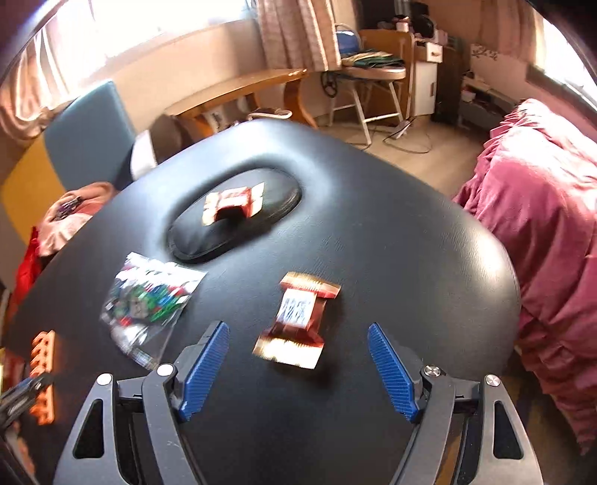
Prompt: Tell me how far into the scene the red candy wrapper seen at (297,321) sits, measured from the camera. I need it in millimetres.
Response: approximately 128 millimetres

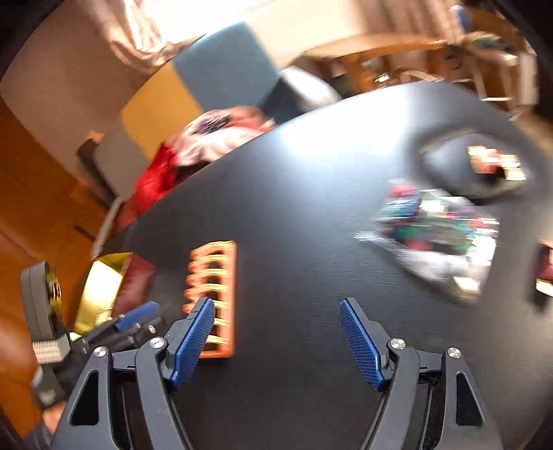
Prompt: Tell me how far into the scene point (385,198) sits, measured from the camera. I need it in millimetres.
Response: approximately 189 millimetres

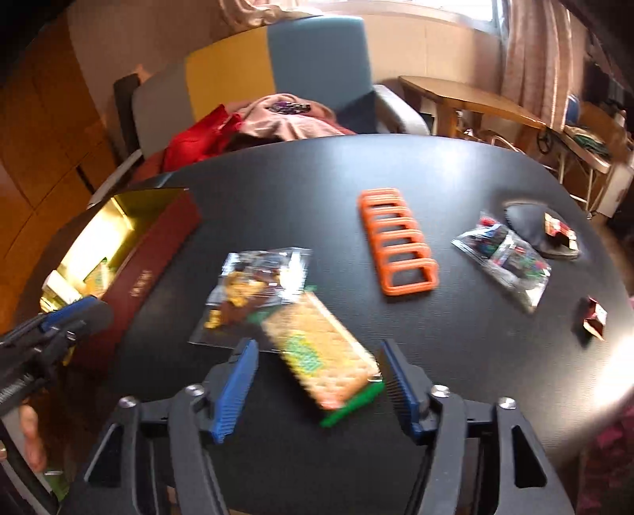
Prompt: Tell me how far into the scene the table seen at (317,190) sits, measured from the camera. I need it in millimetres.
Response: approximately 314 millimetres

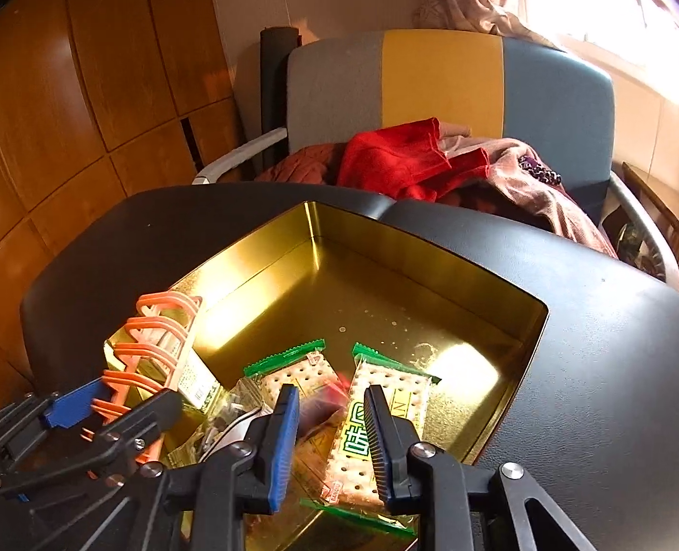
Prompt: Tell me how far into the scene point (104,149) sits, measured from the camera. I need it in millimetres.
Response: approximately 776 millimetres

